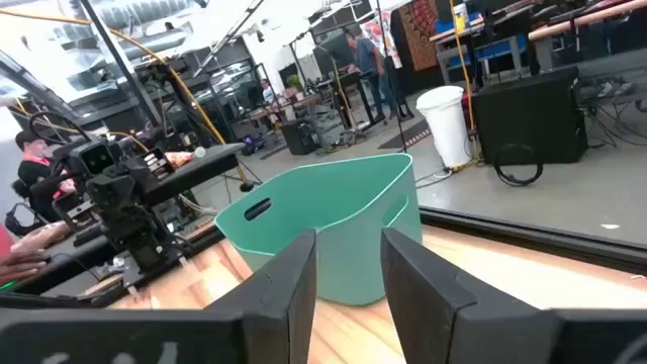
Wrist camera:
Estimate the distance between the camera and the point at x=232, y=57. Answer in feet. 16.6 feet
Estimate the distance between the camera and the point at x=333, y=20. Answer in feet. 15.8 feet
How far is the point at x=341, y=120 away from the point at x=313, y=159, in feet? 2.3 feet
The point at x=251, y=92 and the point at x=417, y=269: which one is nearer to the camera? the point at x=417, y=269
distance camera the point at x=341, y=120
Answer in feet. 15.0 feet
